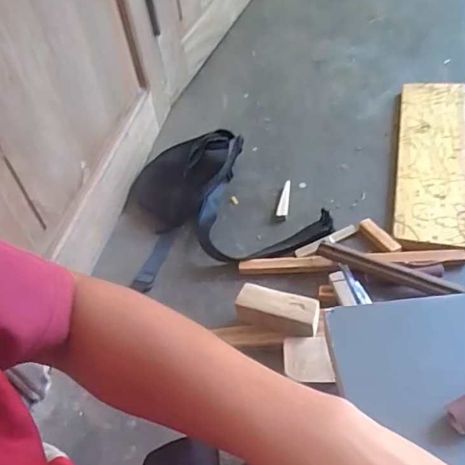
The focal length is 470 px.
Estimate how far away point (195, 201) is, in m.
0.753
